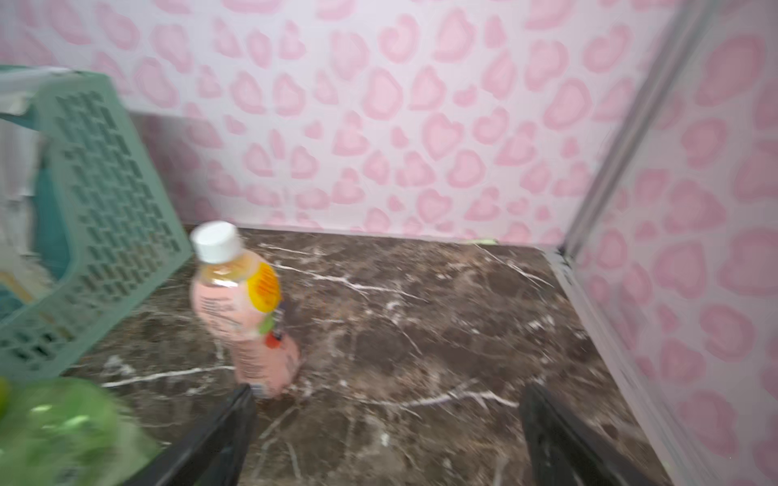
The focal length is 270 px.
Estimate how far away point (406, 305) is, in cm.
43.5
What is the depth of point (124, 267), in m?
0.393
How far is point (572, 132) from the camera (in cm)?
46.4
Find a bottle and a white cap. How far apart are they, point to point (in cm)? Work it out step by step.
Bottle: pixel (236, 289), depth ≈ 22.3 cm
White cap: pixel (214, 237), depth ≈ 21.1 cm
Offset in the image plane ≈ 4.1 cm
Depth offset = 22.3 − 21.1 = 1.2 cm
Distance = √(offset in the image plane² + depth offset²) = √(4.1² + 1.2²) = 4.3 cm
